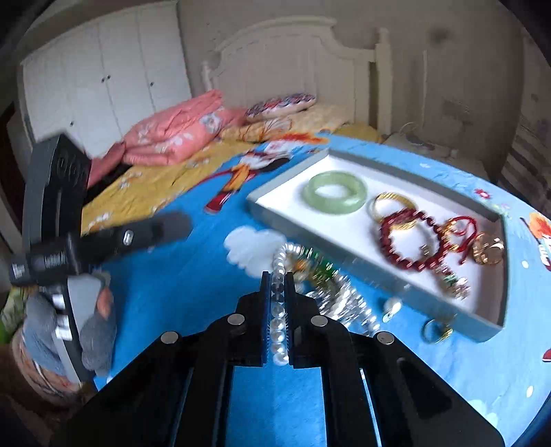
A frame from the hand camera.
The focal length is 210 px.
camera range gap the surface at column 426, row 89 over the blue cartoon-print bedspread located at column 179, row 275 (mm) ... 405
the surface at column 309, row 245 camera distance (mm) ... 206
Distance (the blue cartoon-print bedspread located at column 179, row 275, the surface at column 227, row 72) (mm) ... 1699
